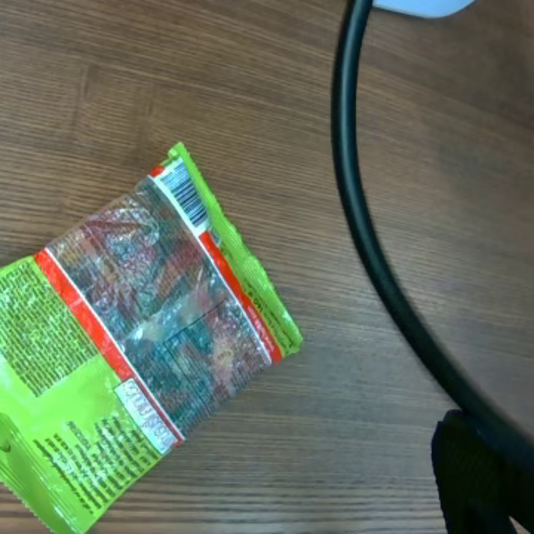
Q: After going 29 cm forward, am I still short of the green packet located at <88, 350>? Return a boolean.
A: False
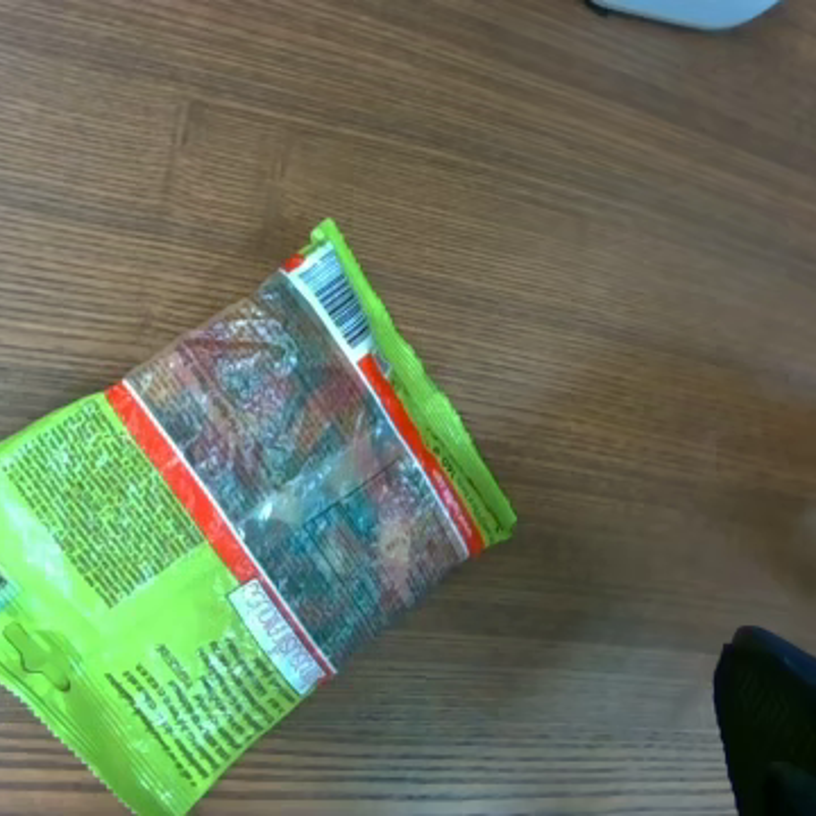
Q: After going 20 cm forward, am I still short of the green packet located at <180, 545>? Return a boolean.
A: False
